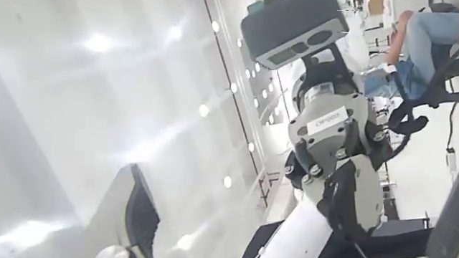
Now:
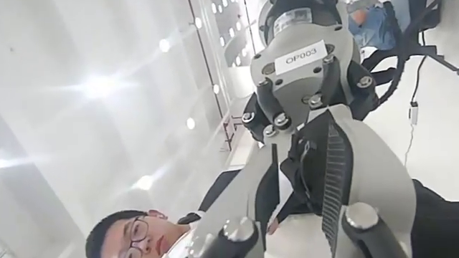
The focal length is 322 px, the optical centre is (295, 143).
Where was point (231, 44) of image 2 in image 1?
[264, 105]
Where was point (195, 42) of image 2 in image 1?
[231, 105]
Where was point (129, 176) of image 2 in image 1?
[171, 236]
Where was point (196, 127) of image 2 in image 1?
[232, 185]
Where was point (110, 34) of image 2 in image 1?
[156, 103]
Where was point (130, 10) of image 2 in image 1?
[174, 81]
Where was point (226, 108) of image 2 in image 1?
[262, 165]
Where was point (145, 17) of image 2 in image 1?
[186, 86]
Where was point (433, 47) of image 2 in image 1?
out of view
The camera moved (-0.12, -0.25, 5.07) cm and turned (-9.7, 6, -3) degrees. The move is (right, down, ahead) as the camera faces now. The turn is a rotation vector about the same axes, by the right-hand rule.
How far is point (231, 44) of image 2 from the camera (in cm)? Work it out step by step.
Same point in image 1: (264, 105)
Lens distortion: small
Corrected for the turn = (264, 105) rotated by (9.7, -6, 3) degrees = (231, 44)
Disparity in x = 231 - 231 = 0 px, too small to triangulate
Depth ≈ 765.8 cm
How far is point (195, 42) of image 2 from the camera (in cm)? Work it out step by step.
Same point in image 1: (231, 105)
Lens distortion: small
Corrected for the turn = (231, 105) rotated by (9.7, -6, 3) degrees = (196, 42)
Disparity in x = 196 - 195 = 1 px, too small to triangulate
Depth ≈ 716.8 cm
